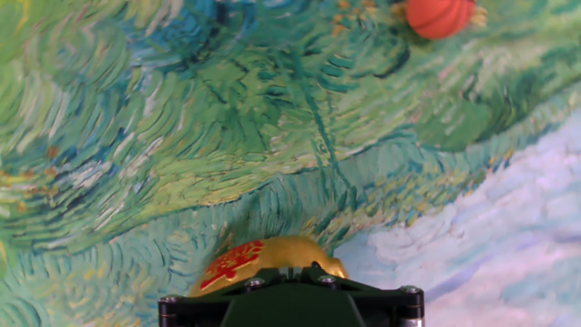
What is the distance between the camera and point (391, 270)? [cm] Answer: It's roughly 45.5 centimeters from the lens.
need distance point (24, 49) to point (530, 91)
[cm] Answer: Straight line: 51.5 centimeters.
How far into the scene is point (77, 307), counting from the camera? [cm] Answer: That's 45.5 centimeters.
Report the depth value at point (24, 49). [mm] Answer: 409 millimeters.
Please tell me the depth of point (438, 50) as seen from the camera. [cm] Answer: Depth: 41.6 centimeters.
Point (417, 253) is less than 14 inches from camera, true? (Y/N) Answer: N
